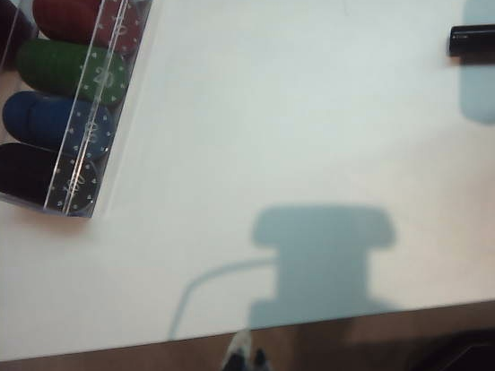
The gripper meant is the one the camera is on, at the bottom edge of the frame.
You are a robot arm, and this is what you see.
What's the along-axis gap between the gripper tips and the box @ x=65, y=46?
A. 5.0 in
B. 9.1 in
B.

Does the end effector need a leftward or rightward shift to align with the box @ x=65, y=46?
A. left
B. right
A.

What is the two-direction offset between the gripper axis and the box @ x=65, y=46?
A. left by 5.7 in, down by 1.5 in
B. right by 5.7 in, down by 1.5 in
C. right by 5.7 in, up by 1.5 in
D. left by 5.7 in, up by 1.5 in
D.

